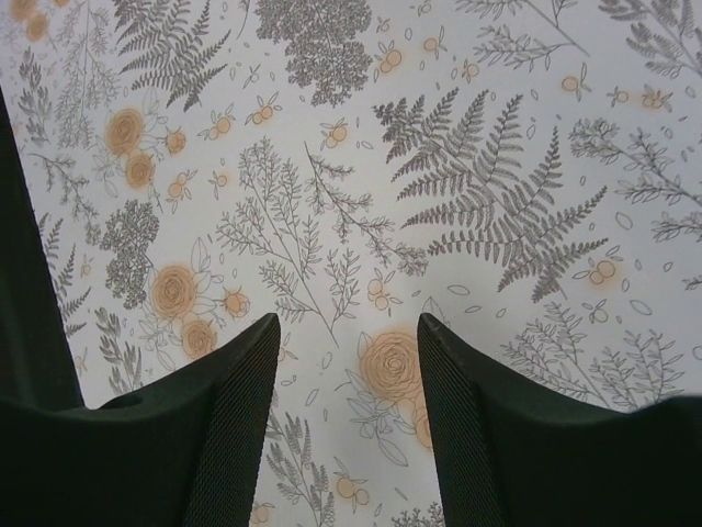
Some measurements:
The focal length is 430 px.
**Question:** Between the spot at pixel (75, 320) and the spot at pixel (502, 395), which is further from where the shot was taken?
**Answer:** the spot at pixel (75, 320)

**Question:** Compute the depth of the spot at pixel (155, 144) in camera coordinates.
**Answer:** 0.338 metres

**Question:** At what distance from the camera does the spot at pixel (1, 328) appear?
**Answer:** 0.365 metres

**Question:** Please report how much more distance separates the camera from the spot at pixel (100, 307) than from the spot at pixel (564, 113).
**Answer:** 0.095 metres

**Question:** Find the distance between the spot at pixel (67, 298) and the camera.
**Answer:** 0.348 metres

**Question:** I need the actual distance from the spot at pixel (155, 144) to the spot at pixel (502, 395), not the on-screen one.
**Answer:** 0.339 metres

